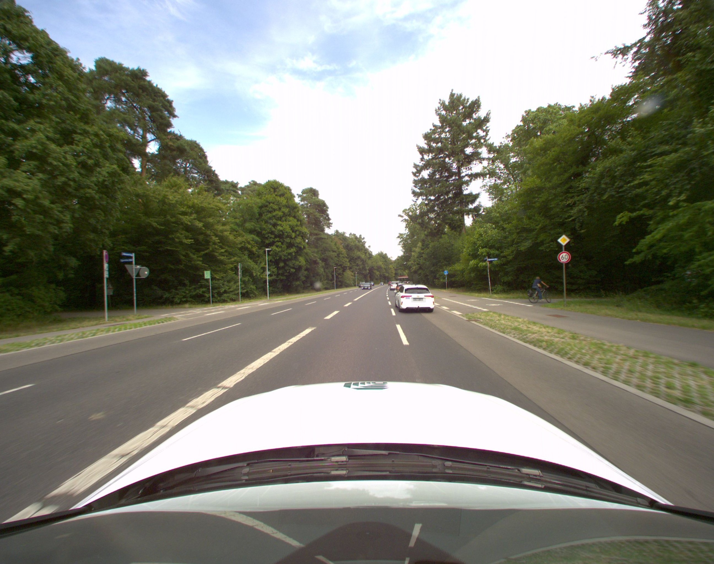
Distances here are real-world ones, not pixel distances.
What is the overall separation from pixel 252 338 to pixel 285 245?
29189 millimetres

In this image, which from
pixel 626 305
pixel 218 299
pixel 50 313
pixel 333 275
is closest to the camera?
pixel 626 305

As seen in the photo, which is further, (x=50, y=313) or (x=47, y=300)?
(x=50, y=313)

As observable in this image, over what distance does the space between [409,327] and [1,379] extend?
8807 mm

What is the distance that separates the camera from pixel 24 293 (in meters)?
12.1

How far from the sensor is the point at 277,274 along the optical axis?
123ft

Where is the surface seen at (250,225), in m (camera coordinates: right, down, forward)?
(-13.46, -6.54, 32.16)

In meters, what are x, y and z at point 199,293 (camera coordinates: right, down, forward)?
(-13.84, 1.12, 22.75)

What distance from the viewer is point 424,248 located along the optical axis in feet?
196

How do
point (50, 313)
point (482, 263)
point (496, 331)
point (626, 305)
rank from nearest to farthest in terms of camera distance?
1. point (496, 331)
2. point (626, 305)
3. point (50, 313)
4. point (482, 263)

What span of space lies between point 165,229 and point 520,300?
26533mm

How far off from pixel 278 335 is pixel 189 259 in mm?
19763

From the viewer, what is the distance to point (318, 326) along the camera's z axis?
9454 millimetres

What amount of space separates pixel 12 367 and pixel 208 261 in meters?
23.1

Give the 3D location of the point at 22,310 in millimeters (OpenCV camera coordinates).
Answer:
(-16001, 1407, 12589)

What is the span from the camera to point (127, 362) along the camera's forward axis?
17.2 feet

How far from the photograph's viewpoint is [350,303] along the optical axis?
19.9m

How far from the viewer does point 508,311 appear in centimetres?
1283

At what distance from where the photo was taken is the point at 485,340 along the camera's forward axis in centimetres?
694

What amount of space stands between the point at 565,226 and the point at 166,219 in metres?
31.2

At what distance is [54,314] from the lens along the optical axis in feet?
45.3

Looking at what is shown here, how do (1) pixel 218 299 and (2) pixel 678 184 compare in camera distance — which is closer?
(2) pixel 678 184

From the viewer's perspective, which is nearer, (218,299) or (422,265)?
(218,299)
